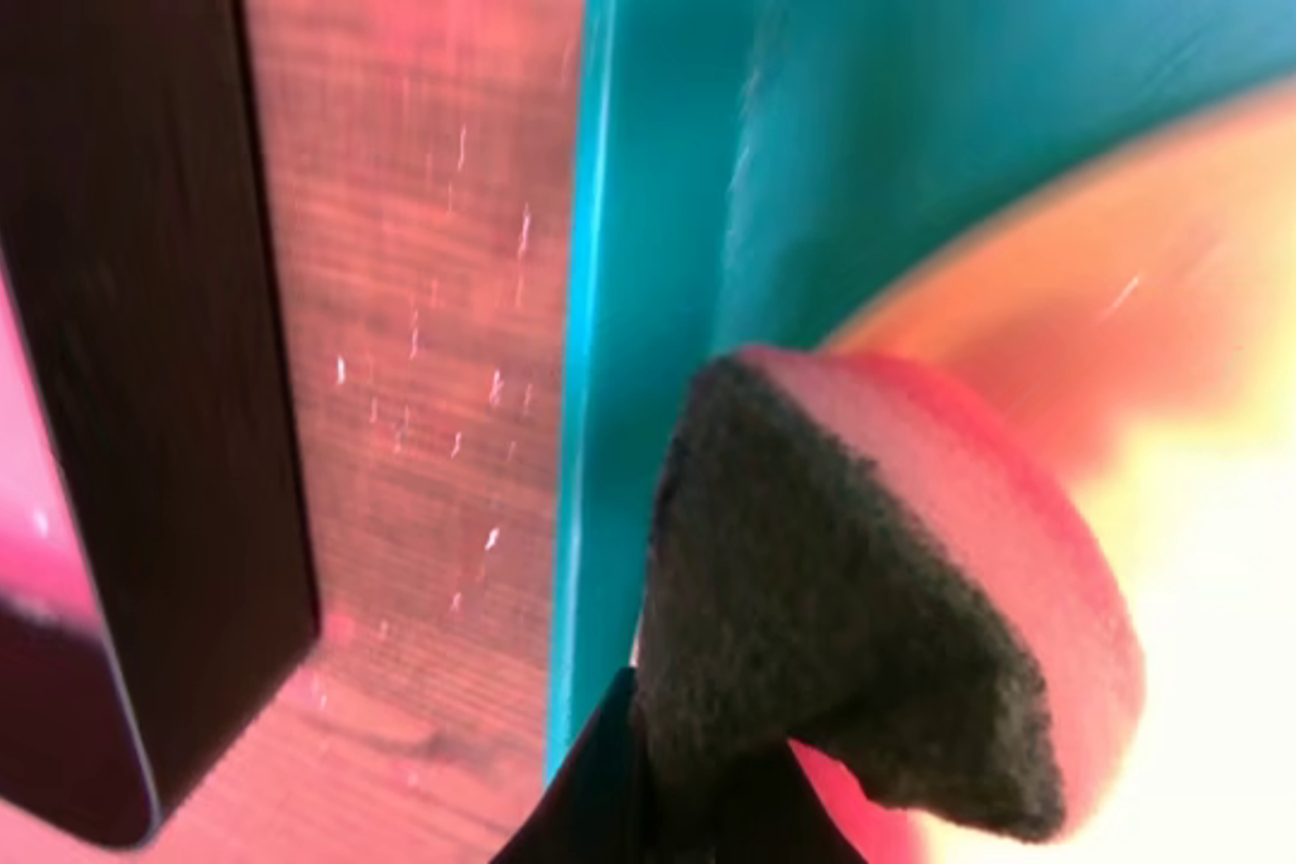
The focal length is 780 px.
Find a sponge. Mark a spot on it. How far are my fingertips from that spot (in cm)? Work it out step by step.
Where the fingertips would meet: at (670, 711), depth ≈ 9.5 cm
Sponge: at (886, 622), depth ≈ 6.9 cm
Ahead = object depth - fingertip depth = 6.9 - 9.5 = -2.6 cm
Right of the fingertips ≈ 1.9 cm
Down from the fingertips ≈ -1.7 cm
Distance = √(ahead² + right² + down²) = √((-2.6)² + 1.9² + (-1.7)²) = 3.6 cm
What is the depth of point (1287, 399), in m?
0.083
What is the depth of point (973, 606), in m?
0.069
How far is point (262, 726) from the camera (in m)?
0.187
